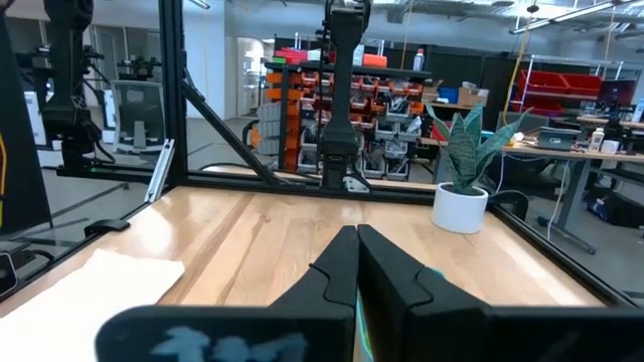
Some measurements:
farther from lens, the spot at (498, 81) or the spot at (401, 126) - The spot at (498, 81).
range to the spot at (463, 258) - 1.7 feet.
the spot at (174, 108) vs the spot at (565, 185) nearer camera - The spot at (174, 108).
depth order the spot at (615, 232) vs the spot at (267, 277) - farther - The spot at (615, 232).
